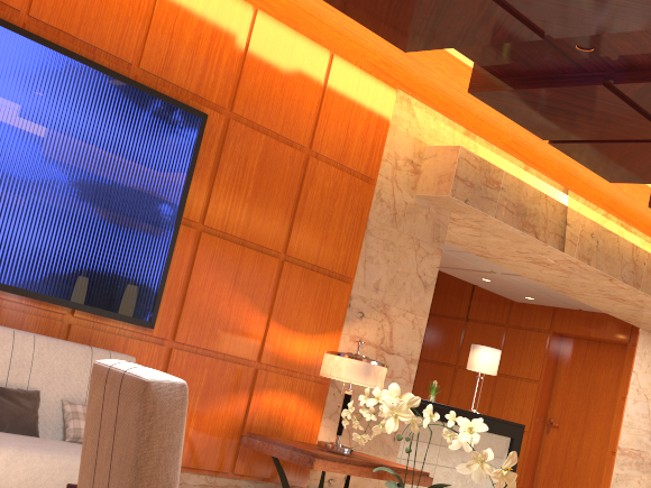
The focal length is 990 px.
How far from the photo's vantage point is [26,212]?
5637 mm

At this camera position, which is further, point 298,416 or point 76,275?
point 298,416

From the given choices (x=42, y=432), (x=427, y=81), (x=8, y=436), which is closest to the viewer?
(x=8, y=436)

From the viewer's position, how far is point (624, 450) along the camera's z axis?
13.0 meters

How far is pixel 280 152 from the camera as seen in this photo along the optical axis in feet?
23.3

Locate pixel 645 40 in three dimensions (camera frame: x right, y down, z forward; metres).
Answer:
(1.84, -1.17, 5.81)

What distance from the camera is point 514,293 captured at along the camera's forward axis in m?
14.2

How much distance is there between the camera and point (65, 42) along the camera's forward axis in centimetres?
581

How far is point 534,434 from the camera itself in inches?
609

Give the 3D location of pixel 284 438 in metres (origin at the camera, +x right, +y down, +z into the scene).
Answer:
(-0.30, 1.43, 7.32)

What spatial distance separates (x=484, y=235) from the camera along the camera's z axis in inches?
366

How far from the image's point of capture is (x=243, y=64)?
6.81 metres

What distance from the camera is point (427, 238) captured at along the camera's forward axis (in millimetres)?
8426

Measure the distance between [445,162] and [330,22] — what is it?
5.06ft

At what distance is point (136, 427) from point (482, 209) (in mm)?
6207

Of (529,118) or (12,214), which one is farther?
(529,118)

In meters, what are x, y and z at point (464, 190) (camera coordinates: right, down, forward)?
(1.13, -0.44, 8.15)

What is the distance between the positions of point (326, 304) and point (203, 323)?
1181 mm

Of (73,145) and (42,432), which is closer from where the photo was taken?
(42,432)

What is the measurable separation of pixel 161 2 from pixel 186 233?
149cm

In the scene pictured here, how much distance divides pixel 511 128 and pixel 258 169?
3.13m

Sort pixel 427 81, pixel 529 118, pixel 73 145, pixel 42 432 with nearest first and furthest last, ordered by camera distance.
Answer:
pixel 42 432 < pixel 73 145 < pixel 529 118 < pixel 427 81

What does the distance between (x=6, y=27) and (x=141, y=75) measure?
39.1 inches
